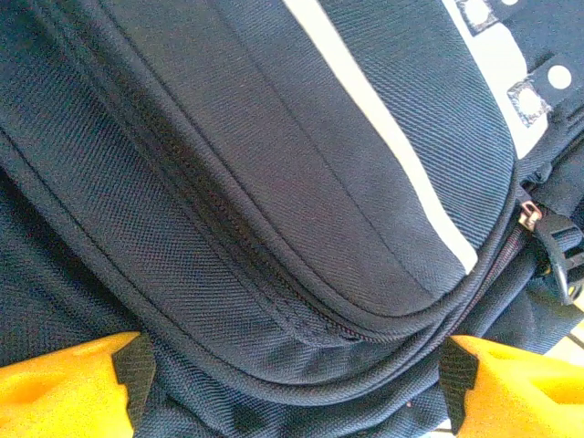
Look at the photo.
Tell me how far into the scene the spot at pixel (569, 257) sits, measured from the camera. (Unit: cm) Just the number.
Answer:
17.3
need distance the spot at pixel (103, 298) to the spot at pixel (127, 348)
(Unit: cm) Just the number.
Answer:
1.8
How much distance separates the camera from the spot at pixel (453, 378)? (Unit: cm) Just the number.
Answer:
8.7
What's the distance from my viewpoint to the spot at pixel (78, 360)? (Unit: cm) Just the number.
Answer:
7.5
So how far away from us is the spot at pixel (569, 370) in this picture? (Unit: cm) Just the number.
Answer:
7.1
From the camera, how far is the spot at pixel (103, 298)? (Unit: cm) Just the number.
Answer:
9.3
